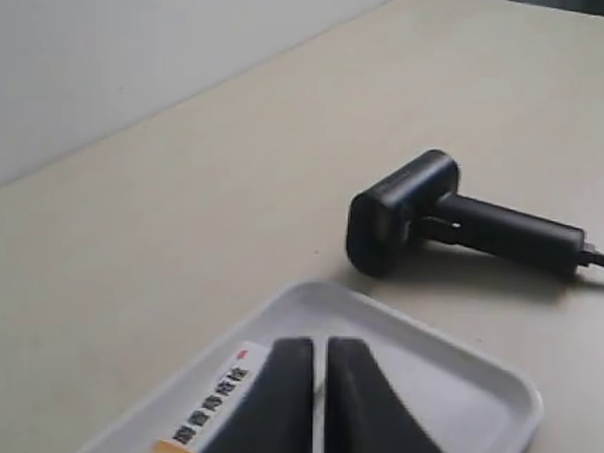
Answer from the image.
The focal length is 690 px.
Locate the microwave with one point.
can't see any microwave
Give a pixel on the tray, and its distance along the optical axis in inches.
(x=490, y=397), 16.0 inches
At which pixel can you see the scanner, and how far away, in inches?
(x=462, y=222), 19.8 inches
